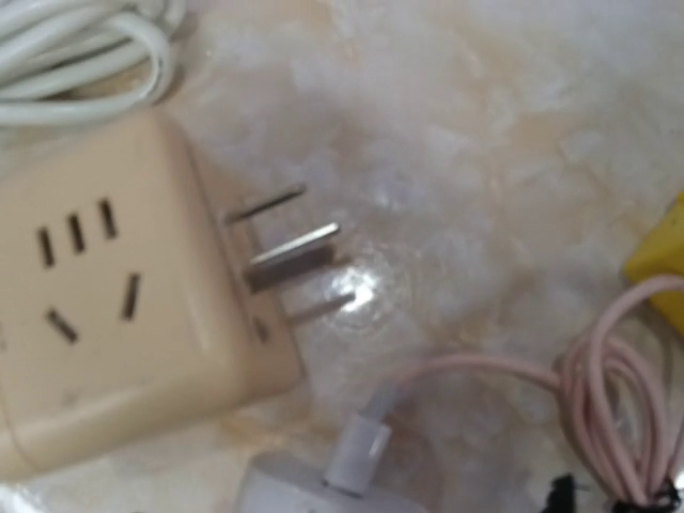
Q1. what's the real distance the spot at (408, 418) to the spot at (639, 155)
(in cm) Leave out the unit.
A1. 9.4

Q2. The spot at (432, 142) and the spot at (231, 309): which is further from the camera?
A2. spot at (432, 142)

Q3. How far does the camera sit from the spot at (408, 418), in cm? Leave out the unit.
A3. 13.0

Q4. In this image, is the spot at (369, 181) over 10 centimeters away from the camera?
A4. Yes

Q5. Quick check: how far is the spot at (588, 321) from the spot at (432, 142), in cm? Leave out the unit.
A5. 6.2

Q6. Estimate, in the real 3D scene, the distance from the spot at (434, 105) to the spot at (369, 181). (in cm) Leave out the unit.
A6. 2.8

